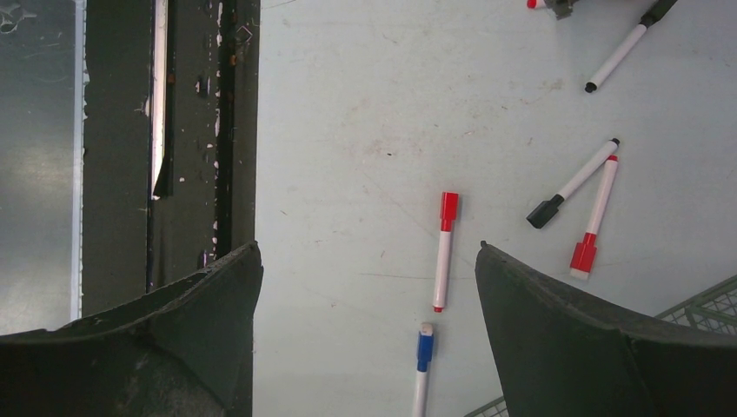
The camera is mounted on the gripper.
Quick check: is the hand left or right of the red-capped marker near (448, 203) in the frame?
Left
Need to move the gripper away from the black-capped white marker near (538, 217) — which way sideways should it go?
Left
